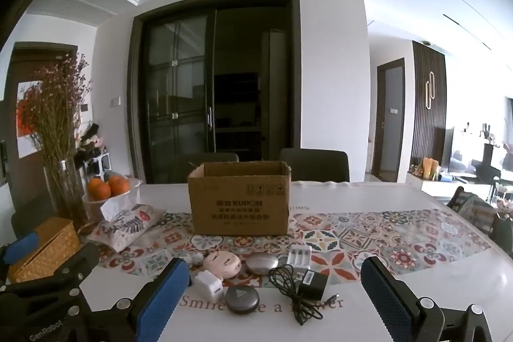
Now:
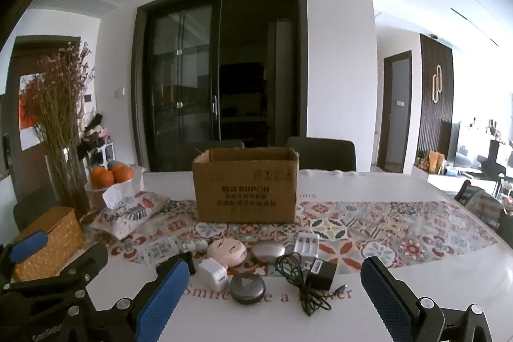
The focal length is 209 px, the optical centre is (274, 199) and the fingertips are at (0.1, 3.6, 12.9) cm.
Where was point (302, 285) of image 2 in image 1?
[294, 296]
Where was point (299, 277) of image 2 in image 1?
[292, 288]
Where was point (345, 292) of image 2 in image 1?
[337, 301]
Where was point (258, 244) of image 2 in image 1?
[251, 257]
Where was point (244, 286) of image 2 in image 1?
[238, 297]
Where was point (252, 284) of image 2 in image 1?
[246, 295]
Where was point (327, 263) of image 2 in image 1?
[319, 274]
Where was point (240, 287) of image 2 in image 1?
[235, 298]
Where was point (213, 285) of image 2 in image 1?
[209, 296]
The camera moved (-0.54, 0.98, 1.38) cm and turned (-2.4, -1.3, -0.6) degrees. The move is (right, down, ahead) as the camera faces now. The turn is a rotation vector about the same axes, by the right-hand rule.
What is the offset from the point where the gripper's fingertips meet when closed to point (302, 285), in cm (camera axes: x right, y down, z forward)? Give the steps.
Same point in image 1: (294, 296)
Lens distortion: small
Without the rotation = (294, 296) rotated by (2.4, 1.3, 0.6) degrees = (297, 286)
Parallax in x = 297 − 302 = -5 px, too small to triangulate
Depth by eye ≈ 29.0 cm
Right of the camera ≈ 4.2 cm
Down from the camera ≈ 12.9 cm
From the fingertips = (right, down, depth) − fingertips = (4.2, 12.9, 29.0) − (0.1, 3.6, 12.9) = (4.1, 9.3, 16.1) cm
Is that point where the fingertips would close? no
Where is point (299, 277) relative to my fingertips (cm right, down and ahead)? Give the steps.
Same point in image 1: (292, 288)
Lens distortion: small
Without the rotation = (292, 288) rotated by (2.4, 1.3, 0.6) degrees = (296, 278)
Parallax in x = 296 − 299 = -3 px, too small to triangulate
Depth by eye ≈ 30.0 cm
Right of the camera ≈ 3.9 cm
Down from the camera ≈ 11.9 cm
From the fingertips = (right, down, depth) − fingertips = (3.9, 11.9, 30.0) − (0.1, 3.6, 12.9) = (3.8, 8.3, 17.1) cm
Is that point where the fingertips would close? no
